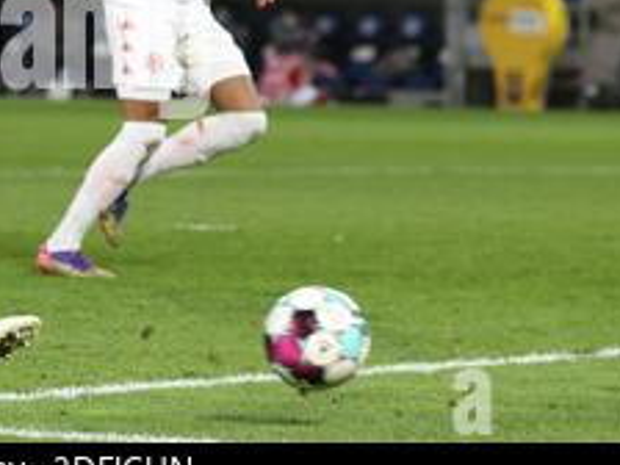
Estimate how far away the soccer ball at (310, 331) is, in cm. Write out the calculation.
Edges: (262, 337), (371, 337)
Real size ~ 31.0 cm
Size in pixels = 371 - 262 = 109 px
Focal length ~ 2770 px
Distance from the camera = focal length * real size / size in pixels = 2770 * 31.0 / 109 = 787.8 cm
